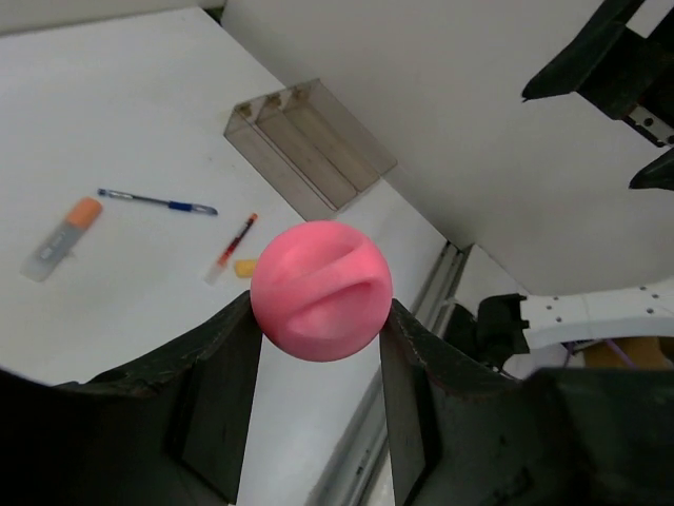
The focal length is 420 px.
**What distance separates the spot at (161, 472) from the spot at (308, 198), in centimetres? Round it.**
Roughly 65 centimetres

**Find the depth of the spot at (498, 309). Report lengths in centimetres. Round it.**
Roughly 61 centimetres

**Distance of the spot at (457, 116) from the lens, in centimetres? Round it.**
Roughly 77 centimetres

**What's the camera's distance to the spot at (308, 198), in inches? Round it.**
Roughly 28 inches

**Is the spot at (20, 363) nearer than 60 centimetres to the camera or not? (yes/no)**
Yes

